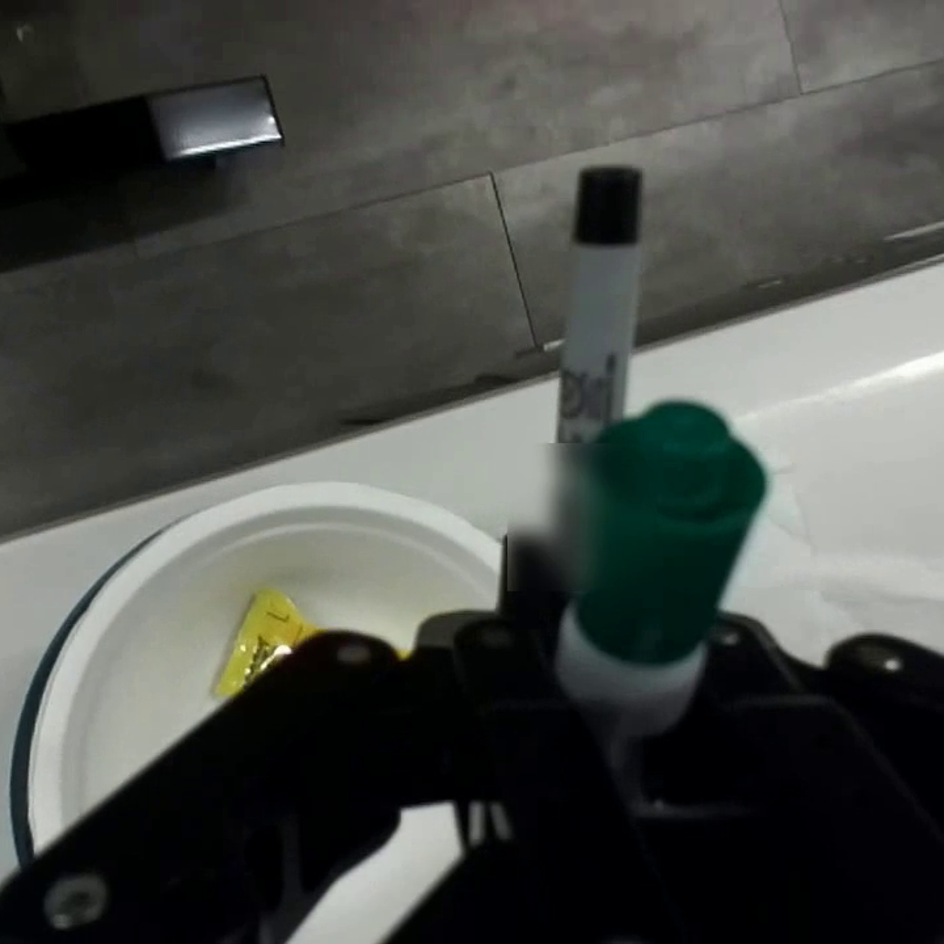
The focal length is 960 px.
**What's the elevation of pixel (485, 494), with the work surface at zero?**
0.0 inches

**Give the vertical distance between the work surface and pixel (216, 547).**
2.8 inches

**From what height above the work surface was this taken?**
13.8 inches

